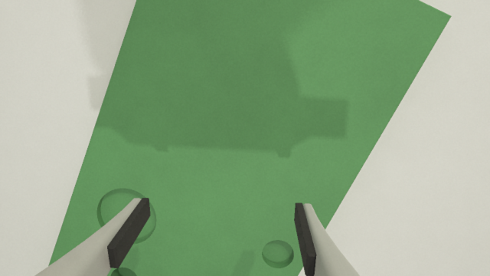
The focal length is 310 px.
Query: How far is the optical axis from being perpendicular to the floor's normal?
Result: 76°
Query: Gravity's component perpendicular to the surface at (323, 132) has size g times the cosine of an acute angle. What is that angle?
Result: 0°
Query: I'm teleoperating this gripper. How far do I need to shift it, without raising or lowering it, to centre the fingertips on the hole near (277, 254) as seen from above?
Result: 4 cm
